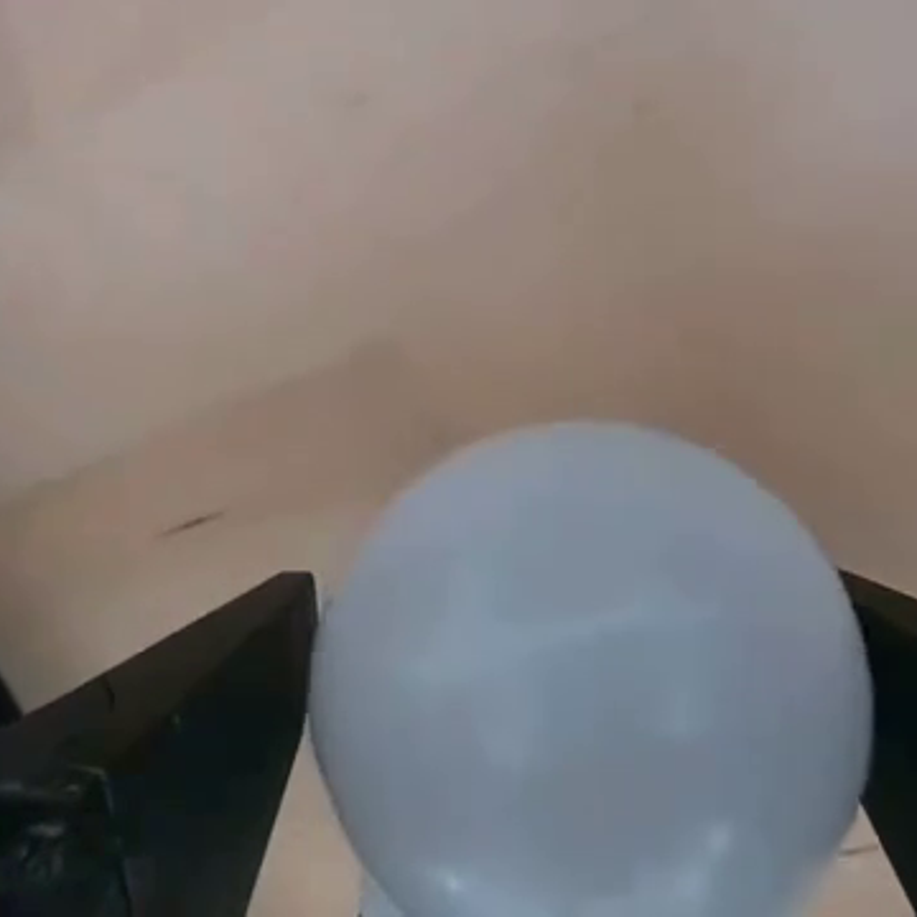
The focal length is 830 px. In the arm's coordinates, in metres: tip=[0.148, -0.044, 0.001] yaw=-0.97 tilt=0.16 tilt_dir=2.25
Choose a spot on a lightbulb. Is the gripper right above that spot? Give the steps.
Lightbulb: pixel (592, 696)
Where the gripper would land: (553, 610)
Offset right in the image: about 0.006 m
Offset up in the image: about 0.010 m (as if seen from straight overhead; perspective puts the point's pixel below the landing spot)
Image right, in the arm's axes = (cos(yaw), sin(yaw)) = (cos(-0.97), sin(-0.97)) = (0.565, -0.825)
Image up, in the arm's axes = (-sin(yaw), cos(yaw)) = (0.825, 0.565)
Move = offset right * image right + offset up * image up = 0.006 * (0.565, -0.825) + 0.010 * (0.825, 0.565) = (0.012, 0.001) m
Goal = tip + move = (0.148, -0.044) + (0.012, 0.001) = (0.160, -0.043) m
Length of the move = sqrt(0.012^2 + 0.001^2) = 0.012 m
Lined up (within 0.02 m)? 0.012 < 0.02, so yes
